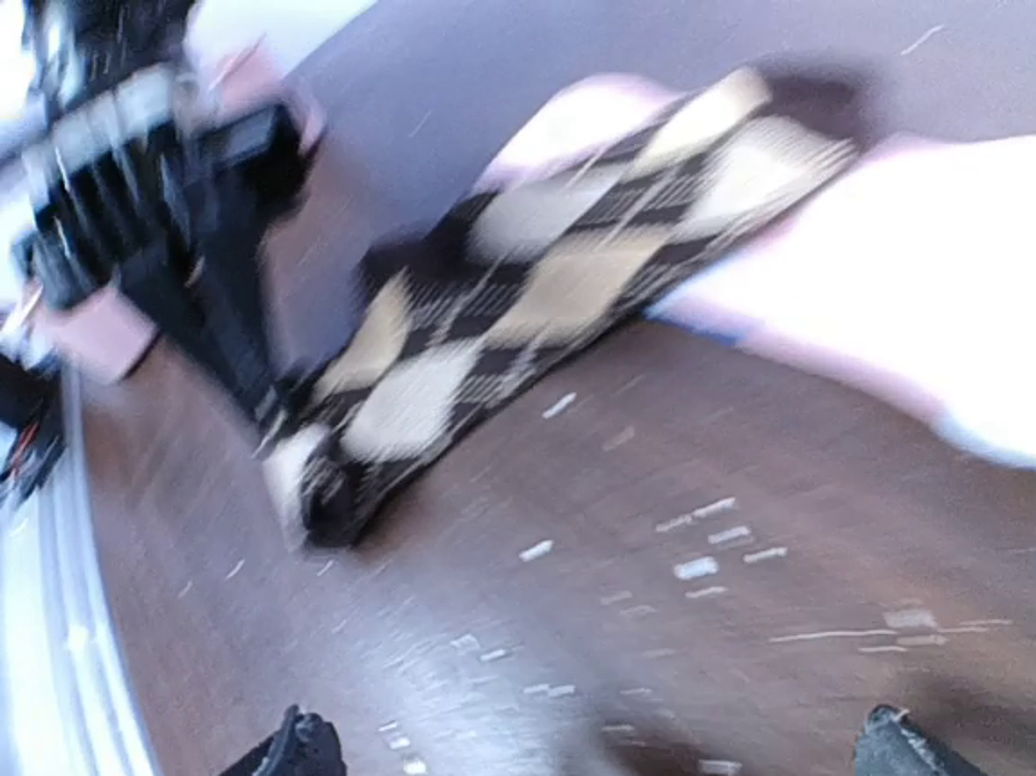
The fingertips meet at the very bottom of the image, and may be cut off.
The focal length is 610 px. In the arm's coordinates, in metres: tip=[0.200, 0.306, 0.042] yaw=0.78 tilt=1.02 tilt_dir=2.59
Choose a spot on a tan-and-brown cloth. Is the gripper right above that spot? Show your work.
Tan-and-brown cloth: pixel (534, 269)
Where the gripper would land: (652, 757)
Gap right in the image ≈ -0.026 m
Gap up in the image ≈ 0.142 m
Image right, in the arm's axes = (cos(yaw), sin(yaw)) = (cos(0.78), sin(0.78)) = (0.711, 0.703)
Image up, in the arm's axes = (-sin(yaw), cos(yaw)) = (-0.703, 0.711)
Move = gap right * image right + gap up * image up = -0.026 * (0.711, 0.703) + 0.142 * (-0.703, 0.711) = (-0.118, 0.083) m
Target = tip + move = (0.200, 0.306) + (-0.118, 0.083) = (0.082, 0.389) m
Distance to move = sqrt((-0.118)^2 + 0.083^2) = 0.144 m
Lined up (within 0.02 m)? 0.144 >= 0.02, so no
